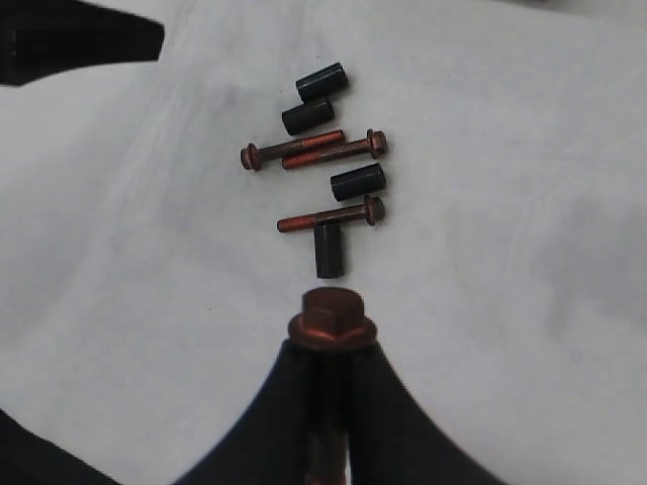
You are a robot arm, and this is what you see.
**Which is closer to the camera if you compare the surface at (49, 446) and the surface at (558, 225)?**
surface at (558, 225)

**What depth would a depth sensor at the camera report for the surface at (456, 102) (mm)?**
319

**Find out if the surface at (268, 131) is farther than 600 mm from the camera**
nope

